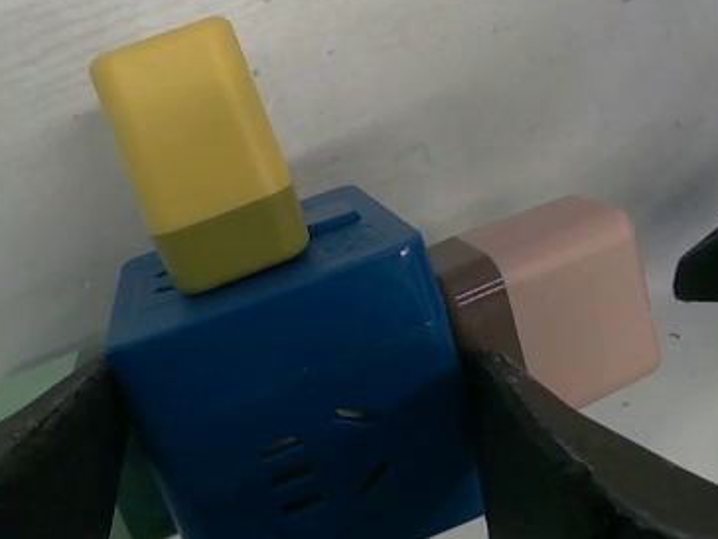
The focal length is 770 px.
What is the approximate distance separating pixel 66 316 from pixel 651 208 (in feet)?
0.651

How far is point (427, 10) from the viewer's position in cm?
23.2

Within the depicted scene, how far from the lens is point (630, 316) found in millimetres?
159

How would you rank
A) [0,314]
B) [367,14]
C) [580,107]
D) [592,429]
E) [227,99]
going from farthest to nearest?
1. [580,107]
2. [367,14]
3. [0,314]
4. [227,99]
5. [592,429]

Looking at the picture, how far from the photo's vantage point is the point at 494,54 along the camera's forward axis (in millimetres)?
242

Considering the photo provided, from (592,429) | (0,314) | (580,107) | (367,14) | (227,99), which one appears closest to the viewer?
(592,429)

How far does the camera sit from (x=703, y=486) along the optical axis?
85 millimetres

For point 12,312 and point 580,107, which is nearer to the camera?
point 12,312

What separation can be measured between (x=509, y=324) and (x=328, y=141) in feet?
0.315

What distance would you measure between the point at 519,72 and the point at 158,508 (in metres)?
0.174

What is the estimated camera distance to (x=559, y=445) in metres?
0.096

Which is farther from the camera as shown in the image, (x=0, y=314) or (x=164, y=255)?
(x=0, y=314)

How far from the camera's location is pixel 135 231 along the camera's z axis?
0.206 metres

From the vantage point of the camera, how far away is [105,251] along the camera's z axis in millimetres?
204

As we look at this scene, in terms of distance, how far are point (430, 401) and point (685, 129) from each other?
187 mm

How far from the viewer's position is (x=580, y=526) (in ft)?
0.275

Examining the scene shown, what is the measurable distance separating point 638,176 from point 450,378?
0.162 metres

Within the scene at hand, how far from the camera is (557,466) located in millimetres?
91

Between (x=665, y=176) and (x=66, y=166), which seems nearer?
(x=66, y=166)

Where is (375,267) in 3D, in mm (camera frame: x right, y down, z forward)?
(3, 0, 131)

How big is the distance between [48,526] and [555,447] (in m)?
0.066

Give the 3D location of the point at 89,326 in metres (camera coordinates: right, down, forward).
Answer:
(-0.072, 0.015, 0.205)

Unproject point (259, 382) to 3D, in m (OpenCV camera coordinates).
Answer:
(-0.017, 0.019, 0.131)
